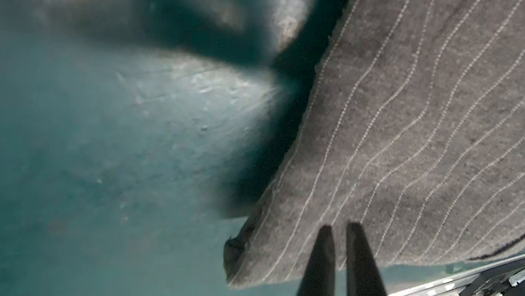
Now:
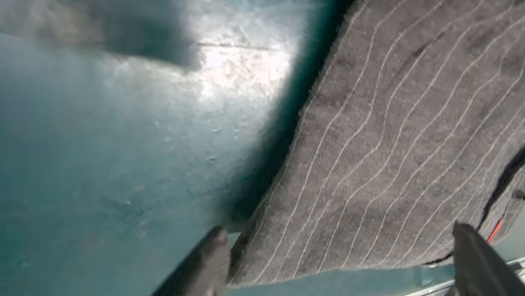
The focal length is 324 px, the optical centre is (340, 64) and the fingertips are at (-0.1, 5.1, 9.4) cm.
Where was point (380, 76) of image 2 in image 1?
[428, 16]
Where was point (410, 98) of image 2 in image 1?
[469, 50]
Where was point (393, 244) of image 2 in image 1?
[433, 238]
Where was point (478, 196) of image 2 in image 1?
out of view
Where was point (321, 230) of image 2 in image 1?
[343, 220]
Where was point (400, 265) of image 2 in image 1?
[439, 262]
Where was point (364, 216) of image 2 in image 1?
[398, 204]
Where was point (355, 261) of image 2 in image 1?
[385, 257]
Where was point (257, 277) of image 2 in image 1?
[265, 276]
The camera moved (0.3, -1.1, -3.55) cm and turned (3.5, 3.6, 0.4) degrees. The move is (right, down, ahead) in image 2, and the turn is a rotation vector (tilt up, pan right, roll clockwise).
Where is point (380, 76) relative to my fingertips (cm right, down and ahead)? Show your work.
Match in image 1: (428, 16)
Lens distortion: small
With the camera's turn undone = (428, 16) rotated by (-3.5, -3.6, -0.4) degrees = (406, 36)
Shift in y = 36 − 76 = -40 px
Pixels from centre = 36 − 64 = -28 px
Depth = (focal length × move down − pixels from centre × move ahead) ÷ shift = (324 × (-1.1) − (-28) × (-3.55)) ÷ (-40) = (-356.4 − 99.4) ÷ (-40) = -455.8 ÷ (-40) = 11.4 cm
Right of the camera = (x − centre x) × depth ÷ focal length = (380 − 340) × 11.4 ÷ 324 = 1.4 cm
Down from the camera = (y − centre y) × depth ÷ focal length = (76 − 64) × 11.4 ÷ 324 = 0.4 cm
Offset = (right, down, depth) − fingertips = (1.4, 0.4, 11.4) − (-0.1, 5.1, 9.4) = (1.5, -4.7, 2.0) cm
Would the fingertips close on that exact spot? no
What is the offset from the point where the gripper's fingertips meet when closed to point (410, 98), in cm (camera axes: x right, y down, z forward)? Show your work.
Match in image 1: (469, 50)
Lens distortion: small
With the camera's turn undone = (469, 50) rotated by (-3.5, -3.6, -0.4) degrees = (446, 69)
Shift in x = 446 − 410 = 36 px
Pixels from centre = 446 − 340 = 106 px
Depth = (focal length × move right − pixels from centre × move ahead) ÷ shift = (324 × 0.3 − 106 × (-3.55)) ÷ 36 = (97.2 − (-376.3)) ÷ 36 = 473.5 ÷ 36 = 13.2 cm
Right of the camera = (x − centre x) × depth ÷ focal length = (410 − 340) × 13.2 ÷ 324 = 2.9 cm
Down from the camera = (y − centre y) × depth ÷ focal length = (98 − 64) × 13.2 ÷ 324 = 1.4 cm
Offset = (right, down, depth) − fingertips = (2.9, 1.4, 13.2) − (-0.1, 5.1, 9.4) = (3.0, -3.7, 3.8) cm
Would the fingertips close on that exact spot? no
